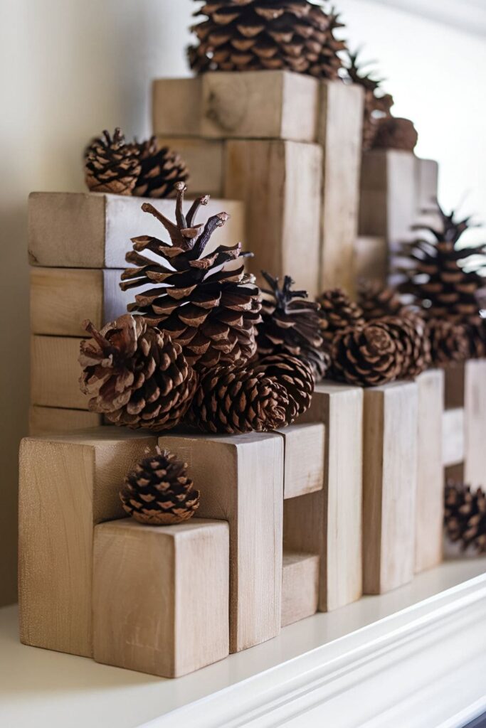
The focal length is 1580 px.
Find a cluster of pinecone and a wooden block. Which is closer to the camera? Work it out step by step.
Cluster of pinecone: at (132, 167), depth ≈ 101.9 cm
Wooden block: at (67, 527), depth ≈ 91.8 cm
Depths: 91.8 < 101.9
Closer to the camera: wooden block
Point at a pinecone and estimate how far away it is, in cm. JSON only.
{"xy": [194, 288], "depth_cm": 96.1}
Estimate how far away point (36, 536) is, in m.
0.929
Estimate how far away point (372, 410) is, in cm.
107.0
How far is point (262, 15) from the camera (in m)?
1.126
